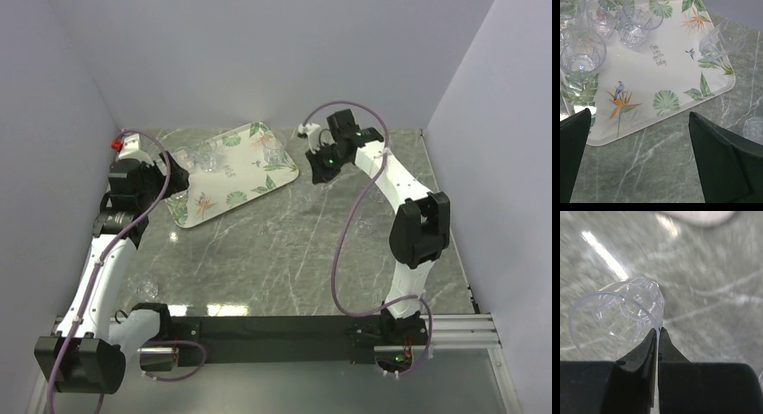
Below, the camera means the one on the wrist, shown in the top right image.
The camera is separated from the leaf-printed tray near (651,81) by 421 mm.
The leaf-printed tray near (651,81) lies to the gripper's right.
